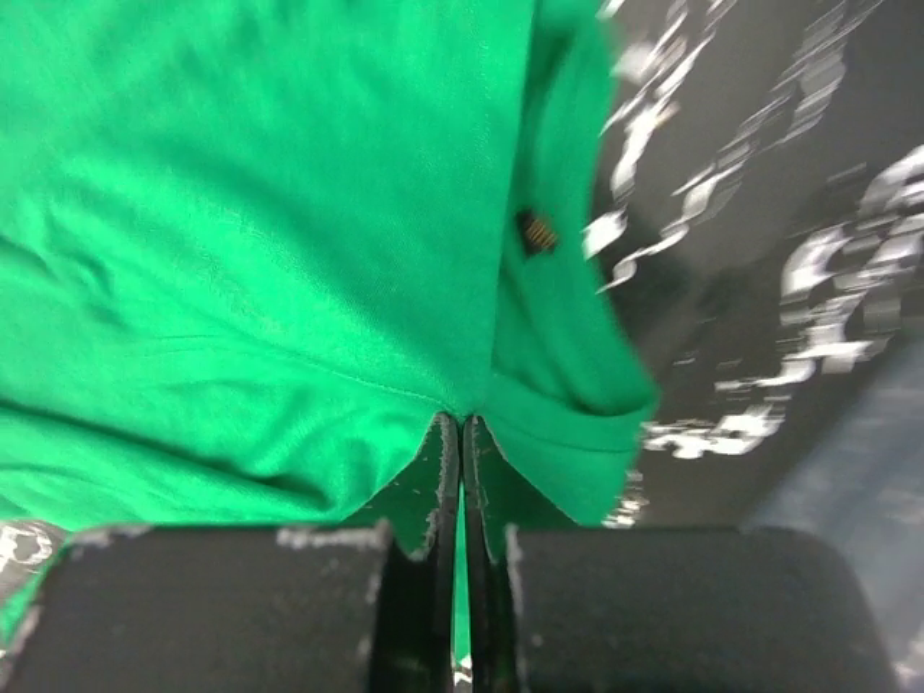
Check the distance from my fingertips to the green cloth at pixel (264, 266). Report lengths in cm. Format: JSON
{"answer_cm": 11.0}
